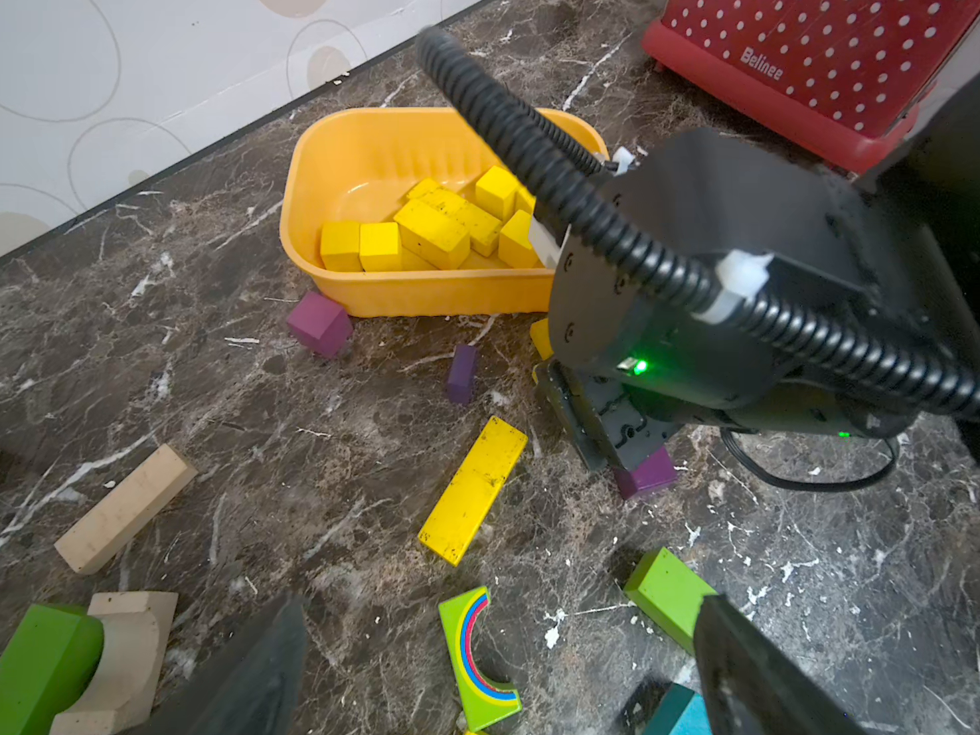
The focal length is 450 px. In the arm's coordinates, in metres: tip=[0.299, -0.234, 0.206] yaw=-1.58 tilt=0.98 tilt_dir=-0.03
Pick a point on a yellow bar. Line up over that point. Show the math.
Yellow bar: at (459, 514)
Going straight down, the gripper lands at: (488, 624)
Error right in the image ≈ -0.019 m
Error up in the image ≈ 0.057 m
Image right, in the arm's axes = (cos(yaw), sin(yaw)) = (cos(-1.58), sin(-1.58)) = (-0.009, -1.000)
Image up, in the arm's axes = (-sin(yaw), cos(yaw)) = (1.000, -0.009)
Move = error right * image right + error up * image up = -0.019 * (-0.009, -1.000) + 0.057 * (1.000, -0.009) = (0.057, 0.018) m
New position = tip + move = (0.299, -0.234) + (0.057, 0.018) = (0.356, -0.216) m
Length of the move = sqrt(0.057^2 + 0.018^2) = 0.060 m
Lined up before moving (within 0.02 m)? 0.060 >= 0.02, so no
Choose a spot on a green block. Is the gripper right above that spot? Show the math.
Green block: at (47, 663)
Going straight down, the gripper lands at: (488, 624)
Error right in the image ≈ -0.223 m
Error up in the image ≈ -0.016 m
Image right, in the arm's axes = (cos(yaw), sin(yaw)) = (cos(-1.58), sin(-1.58)) = (-0.009, -1.000)
Image up, in the arm's axes = (-sin(yaw), cos(yaw)) = (1.000, -0.009)
Move = error right * image right + error up * image up = -0.223 * (-0.009, -1.000) + (-0.016) * (1.000, -0.009) = (-0.014, 0.223) m
New position = tip + move = (0.299, -0.234) + (-0.014, 0.223) = (0.285, -0.011) m
Length of the move = sqrt((-0.014)^2 + 0.223^2) = 0.223 m
Lined up (within 0.02 m)? 0.223 >= 0.02, so no
